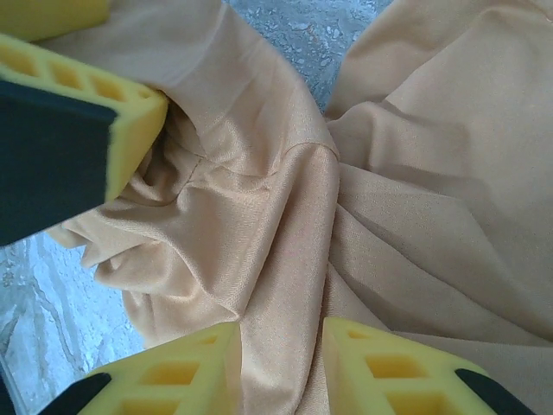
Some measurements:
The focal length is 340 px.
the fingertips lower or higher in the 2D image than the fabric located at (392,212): lower
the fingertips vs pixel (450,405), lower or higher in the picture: higher
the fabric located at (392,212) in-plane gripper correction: right: 4.2 centimeters; up: 1.6 centimeters
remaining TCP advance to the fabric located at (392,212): 4.5 centimeters
